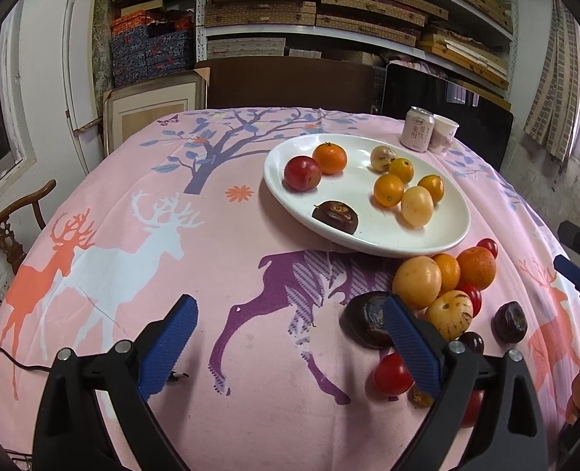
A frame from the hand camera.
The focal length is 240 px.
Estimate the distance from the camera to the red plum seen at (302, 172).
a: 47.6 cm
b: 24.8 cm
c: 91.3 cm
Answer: b
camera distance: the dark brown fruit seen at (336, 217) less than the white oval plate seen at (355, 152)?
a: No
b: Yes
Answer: b
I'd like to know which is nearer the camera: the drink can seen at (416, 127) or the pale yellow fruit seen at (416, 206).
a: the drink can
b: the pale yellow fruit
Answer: b
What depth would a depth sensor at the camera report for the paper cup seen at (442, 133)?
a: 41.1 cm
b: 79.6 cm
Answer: a
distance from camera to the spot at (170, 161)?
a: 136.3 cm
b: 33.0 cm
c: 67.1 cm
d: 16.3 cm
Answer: b
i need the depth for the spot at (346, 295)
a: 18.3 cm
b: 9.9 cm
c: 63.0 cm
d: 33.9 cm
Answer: a
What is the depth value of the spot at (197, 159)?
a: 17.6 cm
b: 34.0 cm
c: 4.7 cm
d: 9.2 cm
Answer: b
